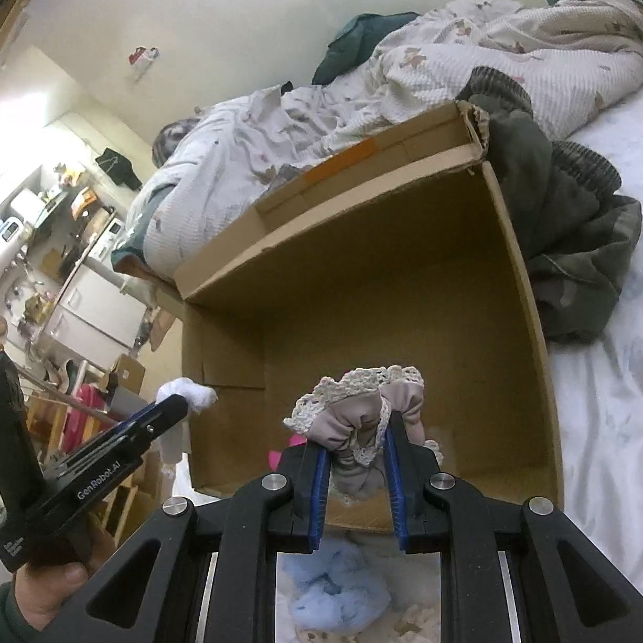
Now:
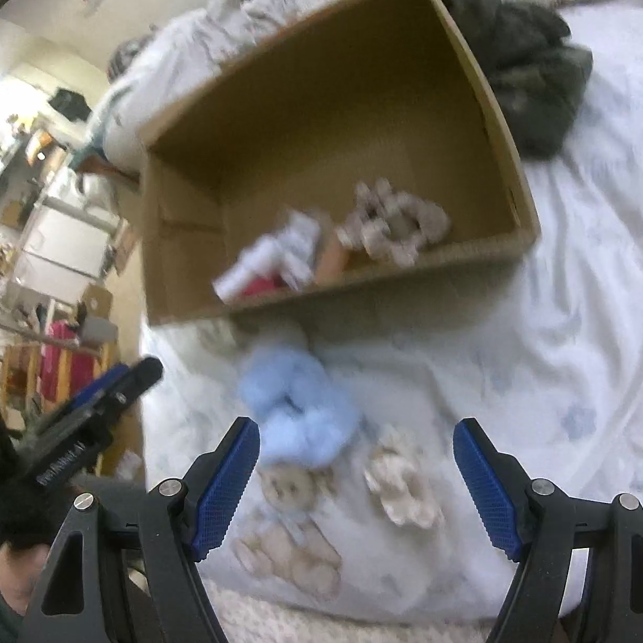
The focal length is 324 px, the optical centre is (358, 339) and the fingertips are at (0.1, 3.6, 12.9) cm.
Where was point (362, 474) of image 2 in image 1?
[387, 641]
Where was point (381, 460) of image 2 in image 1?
[404, 634]
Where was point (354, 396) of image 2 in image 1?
[386, 575]
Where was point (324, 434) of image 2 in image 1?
[357, 611]
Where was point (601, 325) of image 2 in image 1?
[612, 529]
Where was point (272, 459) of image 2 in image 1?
[309, 624]
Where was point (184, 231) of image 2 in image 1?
[225, 391]
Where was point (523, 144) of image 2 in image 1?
[566, 337]
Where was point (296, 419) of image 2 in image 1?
[332, 594]
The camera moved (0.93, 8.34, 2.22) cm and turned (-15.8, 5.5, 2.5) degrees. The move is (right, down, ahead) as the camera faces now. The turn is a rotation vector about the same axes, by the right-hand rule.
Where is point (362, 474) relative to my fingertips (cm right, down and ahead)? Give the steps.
Match in image 1: (387, 641)
Lens distortion: too large to triangulate
Depth by eye ≈ 21.1 cm
Right of the camera ≈ 0.3 cm
Down from the camera ≈ 9.4 cm
From the fingertips = (right, down, depth) − fingertips = (0.3, 9.4, 21.1) − (0.1, 3.6, 12.9) = (0.2, 5.8, 8.2) cm
Would the fingertips close on that exact spot? no
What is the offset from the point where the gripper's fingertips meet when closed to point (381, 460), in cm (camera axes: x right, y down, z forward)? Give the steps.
Match in image 1: (404, 634)
Lens distortion: too large to triangulate
Depth by eye ≈ 18.8 cm
Right of the camera ≈ 1.4 cm
Down from the camera ≈ 7.4 cm
From the fingertips = (right, down, depth) − fingertips = (1.4, 7.4, 18.8) − (0.1, 3.6, 12.9) = (1.3, 3.8, 5.9) cm
Would the fingertips close on that exact spot? no
